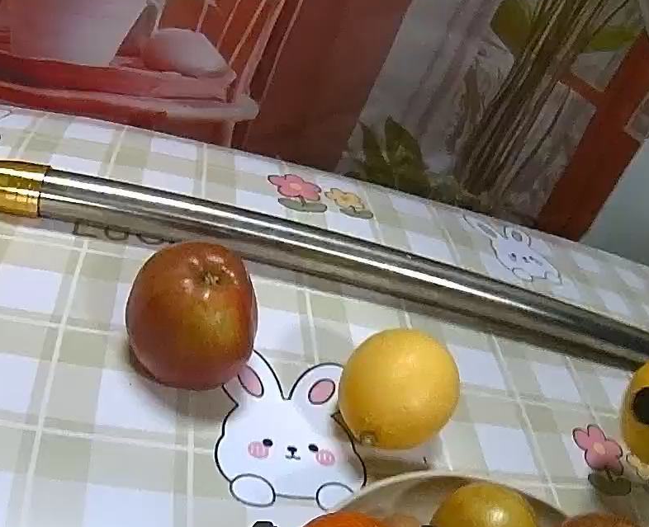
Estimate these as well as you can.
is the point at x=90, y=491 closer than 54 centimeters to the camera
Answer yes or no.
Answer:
Yes
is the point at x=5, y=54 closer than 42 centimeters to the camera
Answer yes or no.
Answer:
No
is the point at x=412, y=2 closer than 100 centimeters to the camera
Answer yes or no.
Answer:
Yes
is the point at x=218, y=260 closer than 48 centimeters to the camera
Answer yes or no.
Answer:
Yes
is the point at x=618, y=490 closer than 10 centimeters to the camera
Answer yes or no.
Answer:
No
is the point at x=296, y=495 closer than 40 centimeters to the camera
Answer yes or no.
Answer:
Yes
